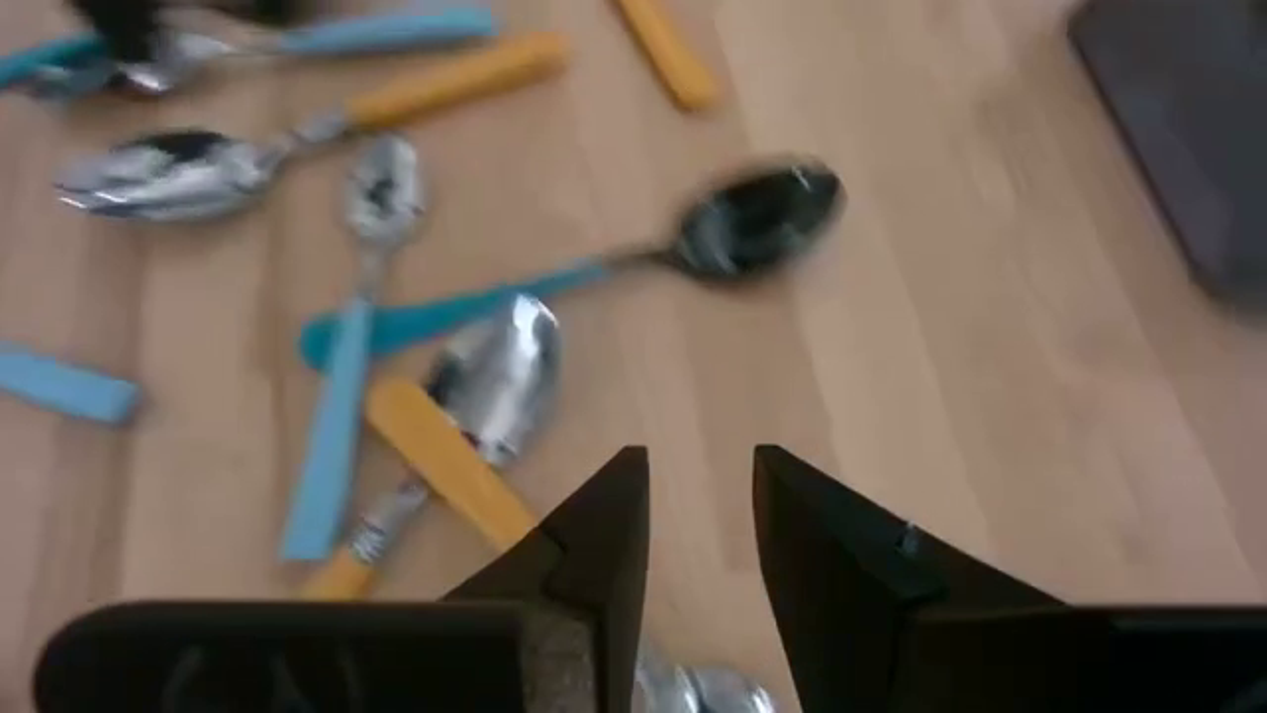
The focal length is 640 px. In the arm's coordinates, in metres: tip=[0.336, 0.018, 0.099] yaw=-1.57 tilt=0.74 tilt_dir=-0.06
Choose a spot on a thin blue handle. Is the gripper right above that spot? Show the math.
Thin blue handle: pixel (323, 488)
Where the gripper would land: (650, 537)
Error right in the picture ≈ -0.103 m
Error up in the picture ≈ 0.011 m
Picture right, in the arm's axes = (cos(yaw), sin(yaw)) = (cos(-1.57), sin(-1.57)) = (0.001, -1.000)
Picture up, in the arm's axes = (-sin(yaw), cos(yaw)) = (1.000, 0.001)
Move = error right × picture right + error up × picture up = -0.103 × (0.001, -1.000) + 0.011 × (1.000, 0.001) = (0.011, 0.103) m
Goal = tip + move = (0.336, 0.018) + (0.011, 0.103) = (0.347, 0.121) m
Distance to move = √(0.011² + 0.103²) = 0.104 m
Lined up (within 0.02 m)? 0.104 ≥ 0.02, so no
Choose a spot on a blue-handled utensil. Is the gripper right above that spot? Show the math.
Blue-handled utensil: pixel (759, 218)
Where the gripper would land: (650, 537)
Error right in the picture ≈ 0.037 m
Error up in the picture ≈ 0.109 m
Picture right, in the arm's axes = (cos(yaw), sin(yaw)) = (cos(-1.57), sin(-1.57)) = (0.001, -1.000)
Picture up, in the arm's axes = (-sin(yaw), cos(yaw)) = (1.000, 0.001)
Move = error right × picture right + error up × picture up = 0.037 × (0.001, -1.000) + 0.109 × (1.000, 0.001) = (0.109, -0.037) m
Goal = tip + move = (0.336, 0.018) + (0.109, -0.037) = (0.445, -0.019) m
Distance to move = √(0.109² + (-0.037)²) = 0.115 m
Lined up (within 0.02 m)? 0.115 ≥ 0.02, so no
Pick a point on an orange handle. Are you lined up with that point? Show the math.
Orange handle: pixel (521, 60)
Where the gripper would land: (650, 537)
Error right in the picture ≈ -0.055 m
Error up in the picture ≈ 0.190 m
Picture right, in the arm's axes = (cos(yaw), sin(yaw)) = (cos(-1.57), sin(-1.57)) = (0.001, -1.000)
Picture up, in the arm's axes = (-sin(yaw), cos(yaw)) = (1.000, 0.001)
Move = error right × picture right + error up × picture up = -0.055 × (0.001, -1.000) + 0.190 × (1.000, 0.001) = (0.190, 0.055) m
Goal = tip + move = (0.336, 0.018) + (0.190, 0.055) = (0.526, 0.073) m
Distance to move = √(0.190² + 0.055²) = 0.198 m
Lined up (within 0.02 m)? 0.198 ≥ 0.02, so no
